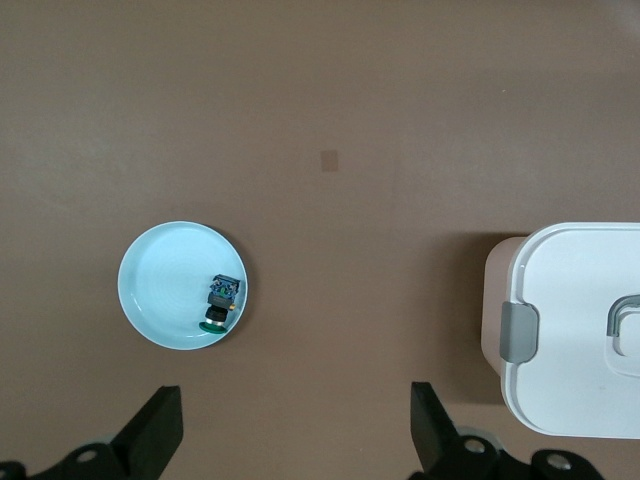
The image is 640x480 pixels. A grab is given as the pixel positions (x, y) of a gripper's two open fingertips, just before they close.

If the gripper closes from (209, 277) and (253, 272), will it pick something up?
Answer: Yes

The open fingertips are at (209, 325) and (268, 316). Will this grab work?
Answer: No

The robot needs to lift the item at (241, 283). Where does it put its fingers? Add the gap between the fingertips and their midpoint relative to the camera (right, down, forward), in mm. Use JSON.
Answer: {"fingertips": [[205, 280], [249, 322]], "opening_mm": 88, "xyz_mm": [-139, 83, 560]}

